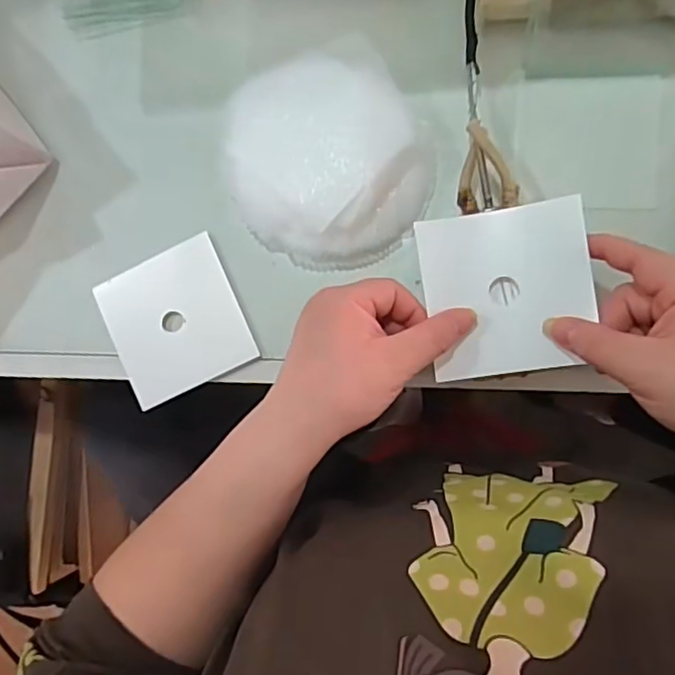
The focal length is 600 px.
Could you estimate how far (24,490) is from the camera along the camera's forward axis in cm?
65.8

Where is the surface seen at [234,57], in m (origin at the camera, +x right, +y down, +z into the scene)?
(-0.076, -0.208, 0.446)

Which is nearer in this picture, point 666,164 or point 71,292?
point 666,164

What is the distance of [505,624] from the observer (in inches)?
9.83

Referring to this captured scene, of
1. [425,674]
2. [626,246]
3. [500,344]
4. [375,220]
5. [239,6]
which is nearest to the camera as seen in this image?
[425,674]

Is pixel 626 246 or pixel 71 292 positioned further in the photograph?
pixel 71 292

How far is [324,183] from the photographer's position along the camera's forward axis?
15.63 inches

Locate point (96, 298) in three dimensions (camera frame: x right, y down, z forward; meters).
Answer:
(-0.177, -0.028, 0.441)

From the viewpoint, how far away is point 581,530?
288 mm

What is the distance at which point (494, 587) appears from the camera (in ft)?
0.867

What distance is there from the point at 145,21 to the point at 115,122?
0.080 meters

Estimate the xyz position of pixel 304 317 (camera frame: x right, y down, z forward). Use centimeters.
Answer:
(-1.9, -1.1, 34.4)

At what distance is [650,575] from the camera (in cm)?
25.5

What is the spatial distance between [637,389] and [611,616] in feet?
0.371

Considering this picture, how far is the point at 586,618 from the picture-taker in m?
0.248

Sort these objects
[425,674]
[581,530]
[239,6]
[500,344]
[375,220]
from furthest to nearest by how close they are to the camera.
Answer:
[239,6] > [375,220] > [500,344] > [581,530] > [425,674]

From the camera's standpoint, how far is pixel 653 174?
0.391 metres

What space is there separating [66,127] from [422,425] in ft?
1.765

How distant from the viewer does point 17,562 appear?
0.654m

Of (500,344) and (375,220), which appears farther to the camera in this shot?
(375,220)

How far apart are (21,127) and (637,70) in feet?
1.419

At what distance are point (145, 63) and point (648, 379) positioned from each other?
1.345 feet

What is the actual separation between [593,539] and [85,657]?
0.270 m
